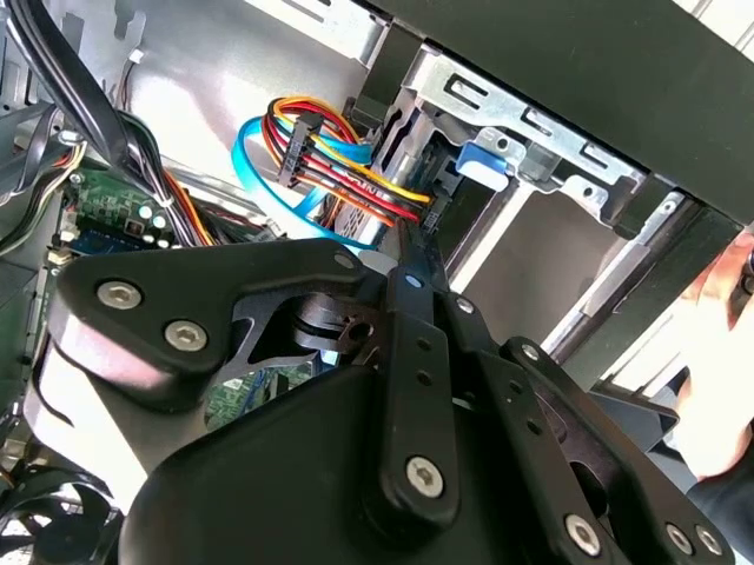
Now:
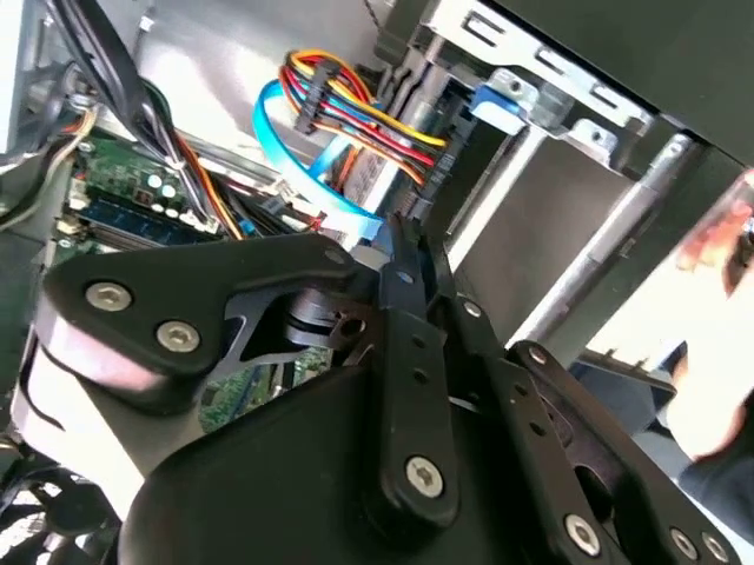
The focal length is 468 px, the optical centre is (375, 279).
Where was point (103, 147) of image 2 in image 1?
[93, 178]
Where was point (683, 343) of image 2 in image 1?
[685, 368]
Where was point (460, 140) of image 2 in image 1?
[445, 197]
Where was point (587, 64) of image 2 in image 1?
[575, 126]
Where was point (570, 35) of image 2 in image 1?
[557, 99]
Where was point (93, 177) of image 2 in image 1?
[85, 207]
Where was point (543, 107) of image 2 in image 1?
[532, 160]
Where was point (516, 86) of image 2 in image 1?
[503, 143]
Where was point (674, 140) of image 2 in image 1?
[667, 198]
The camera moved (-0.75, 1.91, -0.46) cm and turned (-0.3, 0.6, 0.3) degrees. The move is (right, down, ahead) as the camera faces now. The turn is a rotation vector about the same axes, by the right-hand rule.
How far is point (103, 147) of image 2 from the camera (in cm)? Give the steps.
Same point in image 1: (93, 178)
Lens distortion: small
Without the rotation = (93, 178) rotated by (0.3, -0.6, -0.3) degrees = (85, 176)
Parallax in y = 176 - 147 = 29 px
Pixels from centre = 176 - 279 = -103 px
Depth = (focal length · move down - pixels from centre · move ahead) / parallax = (468 · 1.91 - (-103) · (-0.46)) / 29 = (893.88 - 47.38) / 29 = 846.5 / 29 = 29.2 cm
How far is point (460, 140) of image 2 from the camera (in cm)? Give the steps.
Same point in image 1: (445, 197)
Lens distortion: small
Without the rotation = (445, 197) rotated by (0.3, -0.6, -0.3) degrees = (440, 194)
Parallax in y = 194 - 140 = 54 px
Pixels from centre = 194 - 279 = -85 px
Depth = (focal length · move down - pixels from centre · move ahead) / parallax = (468 · 1.91 - (-85) · (-0.46)) / 54 = (893.88 - 39.1) / 54 = 854.78 / 54 = 15.8 cm
